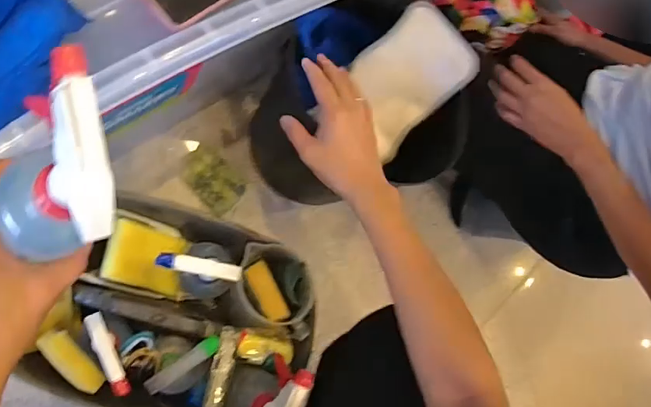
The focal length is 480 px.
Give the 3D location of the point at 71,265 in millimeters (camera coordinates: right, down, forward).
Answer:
(-159, 38, 268)

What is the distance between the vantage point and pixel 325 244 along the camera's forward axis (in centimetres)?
75.8

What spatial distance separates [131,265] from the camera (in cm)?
51.3

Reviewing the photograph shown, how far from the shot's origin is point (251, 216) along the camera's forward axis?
71.3 centimetres

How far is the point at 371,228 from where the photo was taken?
432 mm

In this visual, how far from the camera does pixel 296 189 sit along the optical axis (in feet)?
2.44

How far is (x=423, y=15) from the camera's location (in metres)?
0.56

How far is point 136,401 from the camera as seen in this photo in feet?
1.61

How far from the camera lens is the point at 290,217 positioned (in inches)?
29.15

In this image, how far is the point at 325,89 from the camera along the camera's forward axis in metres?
0.47
